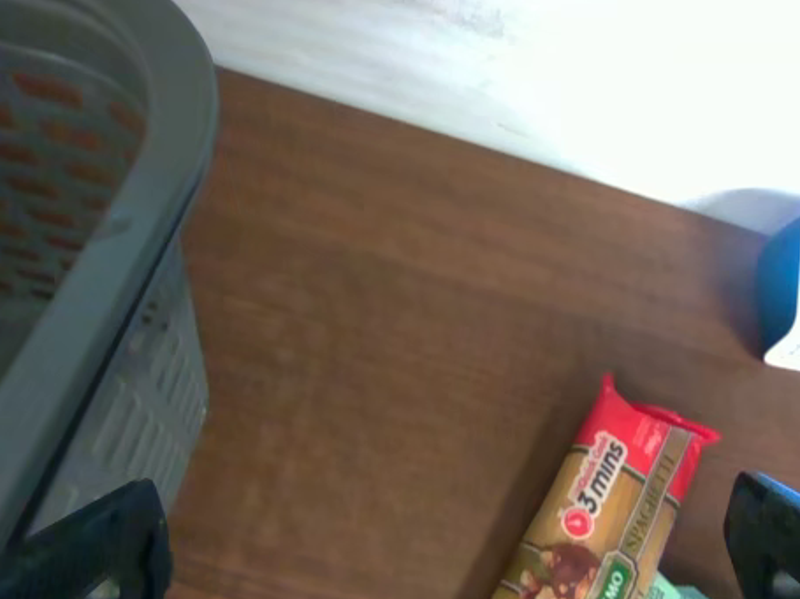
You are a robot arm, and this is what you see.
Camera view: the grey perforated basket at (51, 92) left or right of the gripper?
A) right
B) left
B)

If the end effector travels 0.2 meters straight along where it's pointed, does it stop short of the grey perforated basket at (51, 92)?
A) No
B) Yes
A)

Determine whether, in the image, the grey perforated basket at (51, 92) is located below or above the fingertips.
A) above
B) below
A)

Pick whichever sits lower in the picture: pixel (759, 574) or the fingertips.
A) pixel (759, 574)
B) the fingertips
A)

